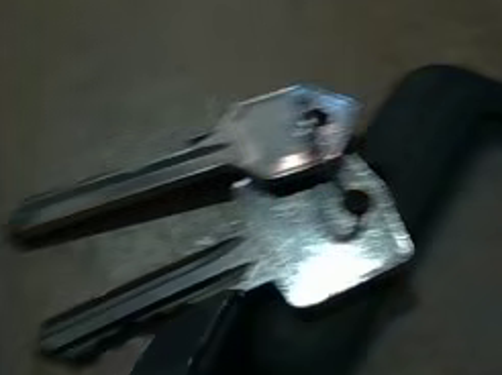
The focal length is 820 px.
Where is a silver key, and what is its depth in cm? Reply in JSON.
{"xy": [282, 133], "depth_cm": 12.0}
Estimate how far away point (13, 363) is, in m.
0.10
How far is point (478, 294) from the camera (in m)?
0.11
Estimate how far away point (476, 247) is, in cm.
11.7
